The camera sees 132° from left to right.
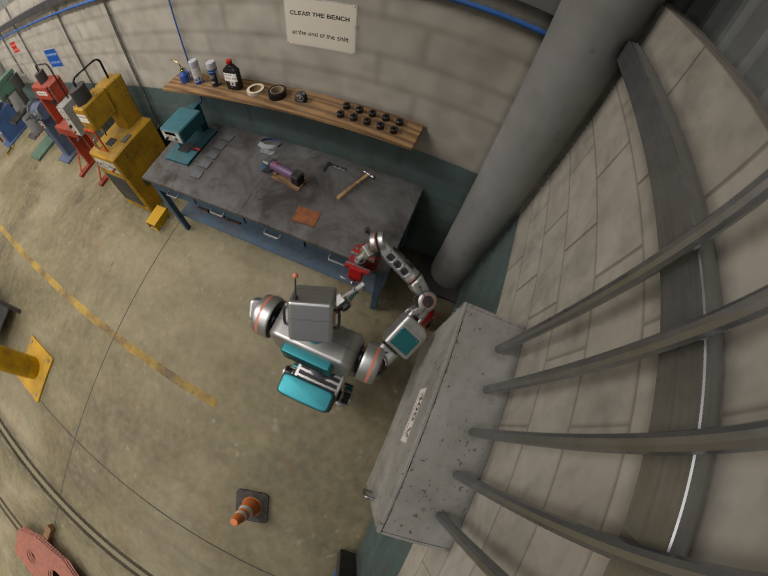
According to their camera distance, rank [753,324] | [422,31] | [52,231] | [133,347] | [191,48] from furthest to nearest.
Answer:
[52,231]
[133,347]
[191,48]
[422,31]
[753,324]

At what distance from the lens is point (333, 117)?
1.68m

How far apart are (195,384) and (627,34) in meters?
3.38

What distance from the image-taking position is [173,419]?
226.7 cm

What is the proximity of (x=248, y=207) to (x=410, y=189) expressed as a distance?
1.09m

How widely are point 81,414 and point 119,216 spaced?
2167 mm

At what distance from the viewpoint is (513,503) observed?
1.777 feet

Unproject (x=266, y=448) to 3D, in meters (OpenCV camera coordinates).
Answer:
(-0.918, 1.254, 2.294)

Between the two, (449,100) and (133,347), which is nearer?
(449,100)

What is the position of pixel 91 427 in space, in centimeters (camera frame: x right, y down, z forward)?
(-275.3, 131.3, 208.8)

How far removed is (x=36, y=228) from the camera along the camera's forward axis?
2707mm

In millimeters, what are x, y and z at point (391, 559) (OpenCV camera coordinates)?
(37, 1355, 1282)

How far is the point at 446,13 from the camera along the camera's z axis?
1075 millimetres

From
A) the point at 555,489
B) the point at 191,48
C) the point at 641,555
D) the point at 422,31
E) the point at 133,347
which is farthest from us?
the point at 133,347

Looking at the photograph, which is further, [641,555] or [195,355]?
[195,355]

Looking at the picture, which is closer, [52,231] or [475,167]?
[475,167]

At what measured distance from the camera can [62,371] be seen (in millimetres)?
2210

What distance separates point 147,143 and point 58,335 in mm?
2244

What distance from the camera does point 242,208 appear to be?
6.656 feet

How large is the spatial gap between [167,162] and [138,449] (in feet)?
7.99

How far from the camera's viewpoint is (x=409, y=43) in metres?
1.28

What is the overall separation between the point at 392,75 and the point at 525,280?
3.981 ft

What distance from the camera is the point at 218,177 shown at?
6.910 feet
